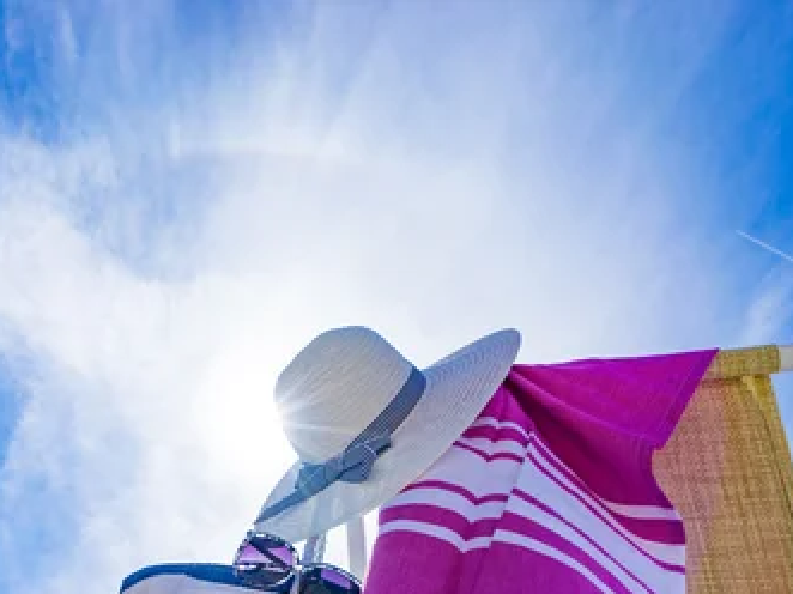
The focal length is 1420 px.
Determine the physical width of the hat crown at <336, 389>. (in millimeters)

167 millimeters

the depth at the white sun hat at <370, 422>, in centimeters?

167 centimeters

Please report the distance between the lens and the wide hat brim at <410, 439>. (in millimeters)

1593 millimeters

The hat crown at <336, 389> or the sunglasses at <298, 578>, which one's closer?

the sunglasses

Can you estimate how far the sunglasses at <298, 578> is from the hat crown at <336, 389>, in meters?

0.33 meters

